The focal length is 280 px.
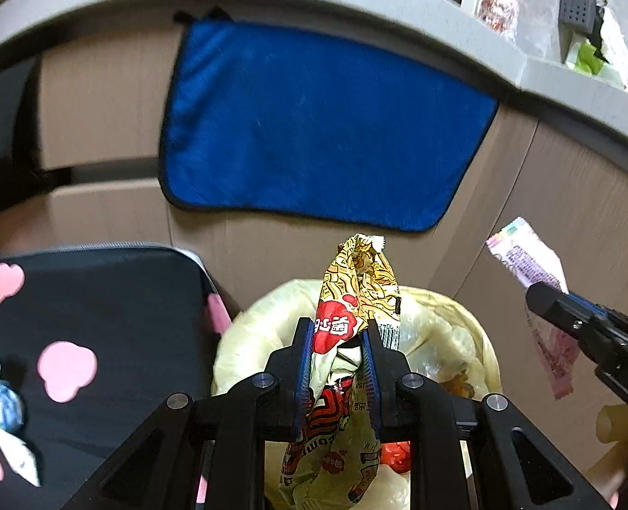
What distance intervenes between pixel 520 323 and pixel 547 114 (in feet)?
0.937

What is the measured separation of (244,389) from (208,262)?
26.9 cm

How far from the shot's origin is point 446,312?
0.283 metres

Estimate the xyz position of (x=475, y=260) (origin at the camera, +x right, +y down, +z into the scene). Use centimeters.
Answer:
(24.7, 0.9, 38.3)

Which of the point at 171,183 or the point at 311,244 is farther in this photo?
the point at 311,244

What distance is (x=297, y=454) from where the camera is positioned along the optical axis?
86mm

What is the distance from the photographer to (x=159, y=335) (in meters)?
0.222

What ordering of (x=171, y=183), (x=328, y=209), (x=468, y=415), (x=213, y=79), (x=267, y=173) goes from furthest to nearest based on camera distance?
(x=328, y=209)
(x=267, y=173)
(x=171, y=183)
(x=213, y=79)
(x=468, y=415)

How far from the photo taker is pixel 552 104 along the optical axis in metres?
0.219

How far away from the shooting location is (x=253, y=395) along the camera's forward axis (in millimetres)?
71

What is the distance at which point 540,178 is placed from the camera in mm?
261

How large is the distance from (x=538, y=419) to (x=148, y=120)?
1.914 feet

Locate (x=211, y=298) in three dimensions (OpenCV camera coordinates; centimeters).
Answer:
(-12.0, 5.1, 31.3)

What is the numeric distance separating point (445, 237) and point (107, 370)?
475 millimetres

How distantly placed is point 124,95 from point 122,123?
0.088 ft

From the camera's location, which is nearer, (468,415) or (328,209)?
(468,415)

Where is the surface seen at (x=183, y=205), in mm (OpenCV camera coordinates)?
(-129, -48, 254)

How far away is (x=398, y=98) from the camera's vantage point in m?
0.251

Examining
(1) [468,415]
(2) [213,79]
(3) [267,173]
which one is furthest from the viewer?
(3) [267,173]

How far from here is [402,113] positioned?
0.863ft

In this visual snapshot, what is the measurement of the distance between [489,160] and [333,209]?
0.810 feet

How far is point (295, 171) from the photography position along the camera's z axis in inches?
10.90

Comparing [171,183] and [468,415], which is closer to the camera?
[468,415]
